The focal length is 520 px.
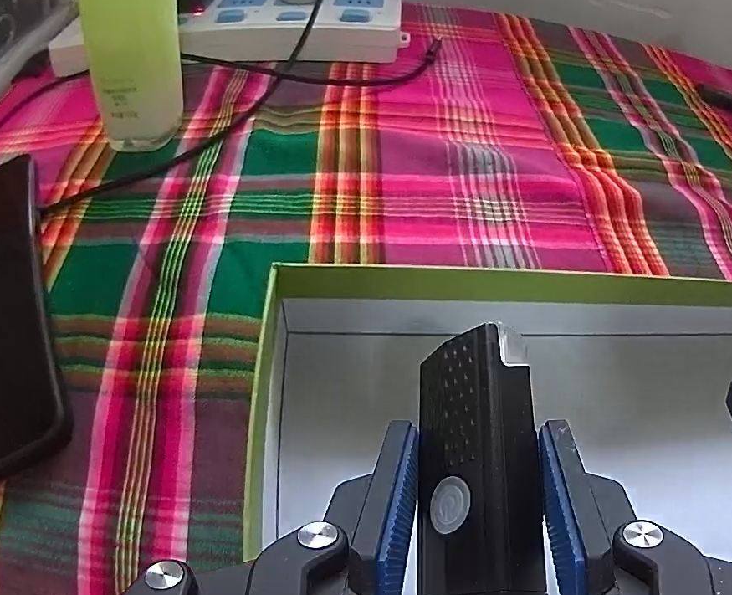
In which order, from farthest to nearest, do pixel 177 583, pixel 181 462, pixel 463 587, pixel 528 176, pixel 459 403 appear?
1. pixel 528 176
2. pixel 181 462
3. pixel 459 403
4. pixel 463 587
5. pixel 177 583

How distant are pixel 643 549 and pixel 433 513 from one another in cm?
5.0

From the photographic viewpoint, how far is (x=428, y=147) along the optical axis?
246 mm

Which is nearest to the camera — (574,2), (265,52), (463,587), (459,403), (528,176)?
(463,587)

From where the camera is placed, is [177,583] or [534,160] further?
[534,160]

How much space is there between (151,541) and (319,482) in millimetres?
57

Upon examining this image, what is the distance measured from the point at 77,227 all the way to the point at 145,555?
0.148 m

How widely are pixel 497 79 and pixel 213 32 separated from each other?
0.609ft

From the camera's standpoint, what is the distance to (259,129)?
0.253 meters

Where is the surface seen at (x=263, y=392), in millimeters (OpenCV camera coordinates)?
(-28, 25, 136)

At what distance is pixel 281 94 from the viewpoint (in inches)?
10.76

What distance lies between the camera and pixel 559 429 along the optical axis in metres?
0.105

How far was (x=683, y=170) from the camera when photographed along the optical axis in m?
0.256

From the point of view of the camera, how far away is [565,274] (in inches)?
6.08

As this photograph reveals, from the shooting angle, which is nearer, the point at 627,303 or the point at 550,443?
the point at 550,443

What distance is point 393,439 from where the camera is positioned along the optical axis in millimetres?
111

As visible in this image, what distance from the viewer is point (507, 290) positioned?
0.527 feet

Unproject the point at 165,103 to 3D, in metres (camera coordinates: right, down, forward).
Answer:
(-0.105, -0.095, 0.234)

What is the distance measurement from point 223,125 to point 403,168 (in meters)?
0.103

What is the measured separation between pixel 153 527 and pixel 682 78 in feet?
1.551

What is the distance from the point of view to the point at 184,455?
0.152 m

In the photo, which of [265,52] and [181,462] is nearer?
[181,462]

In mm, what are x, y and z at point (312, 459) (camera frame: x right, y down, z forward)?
(-18, 49, 152)
